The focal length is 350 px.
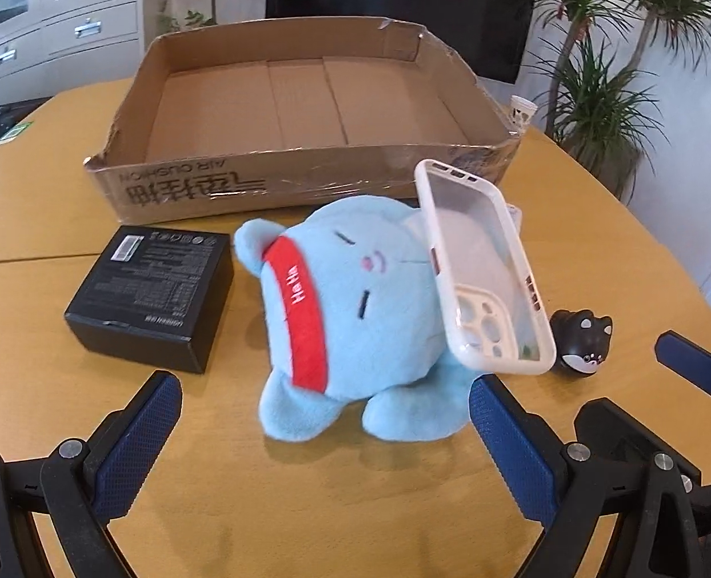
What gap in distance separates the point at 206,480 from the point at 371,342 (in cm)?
12.3

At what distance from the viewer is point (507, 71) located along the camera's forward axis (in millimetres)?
1244

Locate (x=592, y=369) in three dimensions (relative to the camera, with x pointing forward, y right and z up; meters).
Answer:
(0.230, 0.189, -0.064)

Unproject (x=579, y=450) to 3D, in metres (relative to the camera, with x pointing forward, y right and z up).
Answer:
(0.069, 0.057, -0.040)

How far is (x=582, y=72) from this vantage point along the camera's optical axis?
3.529 feet

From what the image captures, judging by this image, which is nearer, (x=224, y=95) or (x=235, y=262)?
(x=235, y=262)

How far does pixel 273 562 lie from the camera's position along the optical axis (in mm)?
143

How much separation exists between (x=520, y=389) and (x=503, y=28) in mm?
1518

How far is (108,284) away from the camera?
0.197 m

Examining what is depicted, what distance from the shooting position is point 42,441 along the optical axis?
0.148 m

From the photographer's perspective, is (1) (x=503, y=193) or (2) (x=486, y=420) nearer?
(2) (x=486, y=420)

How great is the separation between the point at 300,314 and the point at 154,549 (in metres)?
0.159

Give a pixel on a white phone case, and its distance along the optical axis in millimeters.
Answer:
(484, 267), 205 millimeters

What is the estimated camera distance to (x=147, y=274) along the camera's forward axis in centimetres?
20.9

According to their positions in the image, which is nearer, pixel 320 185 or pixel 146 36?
pixel 320 185

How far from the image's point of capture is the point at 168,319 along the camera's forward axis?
0.191 metres

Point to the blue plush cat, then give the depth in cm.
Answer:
(355,310), 17.1 cm

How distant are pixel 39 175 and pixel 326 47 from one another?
49.6 centimetres

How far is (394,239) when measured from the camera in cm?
19.4
